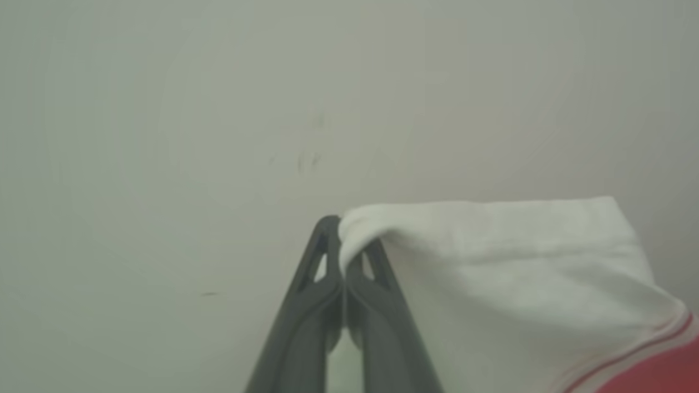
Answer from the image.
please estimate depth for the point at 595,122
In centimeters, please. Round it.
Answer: 37 centimeters
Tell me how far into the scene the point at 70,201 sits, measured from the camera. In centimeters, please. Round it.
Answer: 33 centimeters
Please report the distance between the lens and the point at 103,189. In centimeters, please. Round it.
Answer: 33 centimeters
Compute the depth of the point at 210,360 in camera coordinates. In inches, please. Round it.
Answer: 15 inches
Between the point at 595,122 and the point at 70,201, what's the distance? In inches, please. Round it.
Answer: 18 inches
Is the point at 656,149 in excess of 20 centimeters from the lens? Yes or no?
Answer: yes
